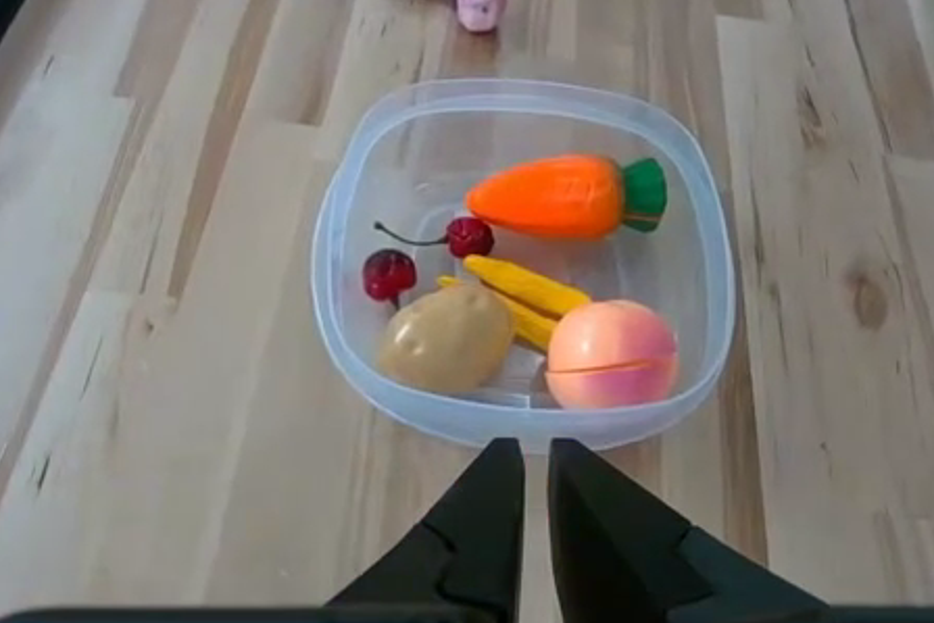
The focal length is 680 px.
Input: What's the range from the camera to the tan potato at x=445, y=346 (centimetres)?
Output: The camera is 27 centimetres from the tan potato at x=445, y=346.
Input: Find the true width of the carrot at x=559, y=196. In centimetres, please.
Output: It measures about 4 centimetres.
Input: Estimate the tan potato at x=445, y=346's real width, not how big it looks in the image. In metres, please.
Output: Looks like 0.05 metres.
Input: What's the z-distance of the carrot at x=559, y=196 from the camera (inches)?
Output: Its depth is about 12 inches.
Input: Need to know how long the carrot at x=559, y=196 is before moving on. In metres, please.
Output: I'd say 0.09 metres.
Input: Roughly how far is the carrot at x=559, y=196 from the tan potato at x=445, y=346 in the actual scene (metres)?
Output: 0.09 metres or so.
